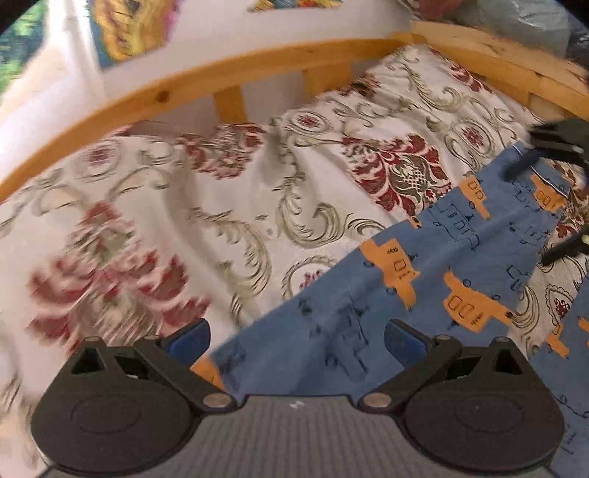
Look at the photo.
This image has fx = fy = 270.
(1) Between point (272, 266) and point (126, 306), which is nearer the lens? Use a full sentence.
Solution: Of point (126, 306) and point (272, 266), the one in front from the camera's view is point (126, 306).
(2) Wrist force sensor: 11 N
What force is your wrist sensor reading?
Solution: 11 N
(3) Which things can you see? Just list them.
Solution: Blue printed fabric, patterned bedspread, wooden rail, colourful wall pictures, black gripper parts
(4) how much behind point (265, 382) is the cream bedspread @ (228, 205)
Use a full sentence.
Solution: Relative to the camera, the cream bedspread @ (228, 205) is deeper than point (265, 382) by 128 millimeters.
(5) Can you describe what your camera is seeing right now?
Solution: My gripper is in front of a bed with a cream and red patterned cover, on which lies blue fabric printed with orange and dark animal-like shapes, with a wooden rail behind it.
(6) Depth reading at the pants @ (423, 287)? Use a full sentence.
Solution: The estimated depth of the pants @ (423, 287) from the camera is 240 millimeters.
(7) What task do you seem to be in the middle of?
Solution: I seem to be handling a piece of blue printed clothing or fabric on a bed, perhaps to fold it or spread it out.
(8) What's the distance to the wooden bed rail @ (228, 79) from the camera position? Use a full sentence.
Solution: Along the camera's viewing axis, the wooden bed rail @ (228, 79) is 384 millimeters out.
